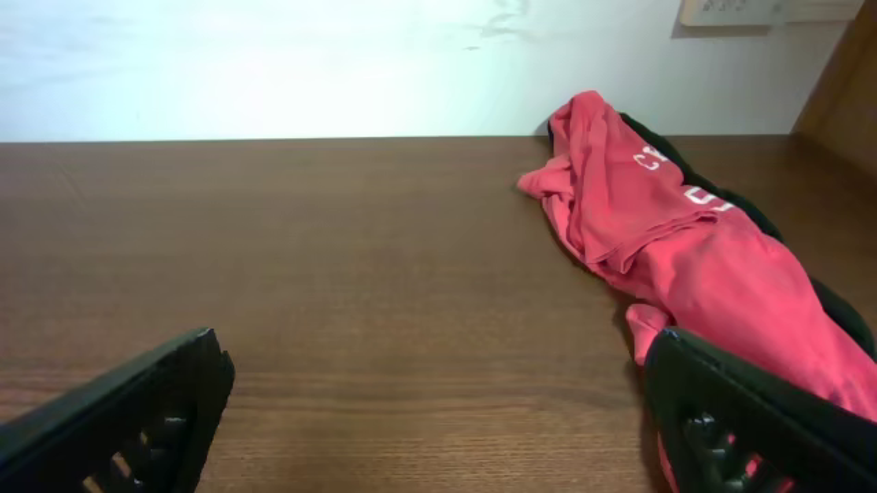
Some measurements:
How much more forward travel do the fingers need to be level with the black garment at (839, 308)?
18.9 centimetres

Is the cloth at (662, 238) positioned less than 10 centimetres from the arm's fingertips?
no

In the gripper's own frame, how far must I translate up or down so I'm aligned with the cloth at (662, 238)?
down: 6.6 centimetres

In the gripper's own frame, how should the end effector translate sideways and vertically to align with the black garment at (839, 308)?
right: 27.8 centimetres / down: 9.5 centimetres

